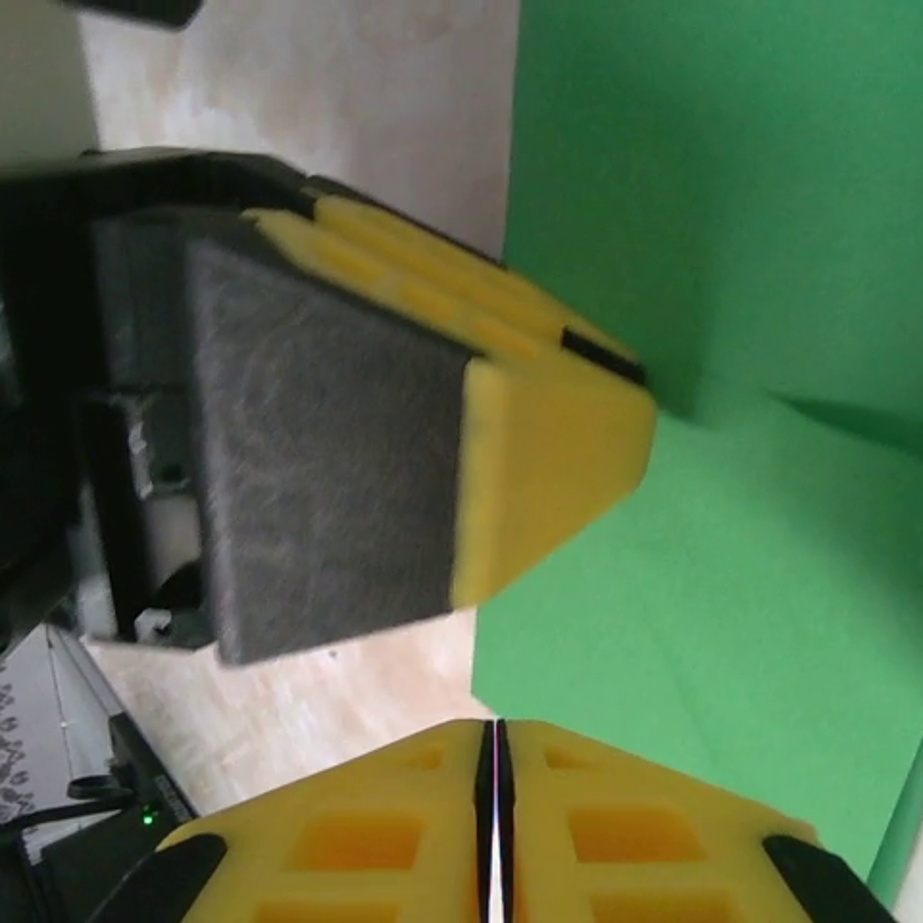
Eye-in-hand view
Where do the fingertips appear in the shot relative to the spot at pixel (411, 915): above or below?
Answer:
Above
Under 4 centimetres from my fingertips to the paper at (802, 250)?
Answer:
No
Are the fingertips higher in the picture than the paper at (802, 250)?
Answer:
No
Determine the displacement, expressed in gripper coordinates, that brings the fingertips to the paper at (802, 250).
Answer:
Right: 4.3 centimetres, then up: 5.4 centimetres, then forward: 4.1 centimetres
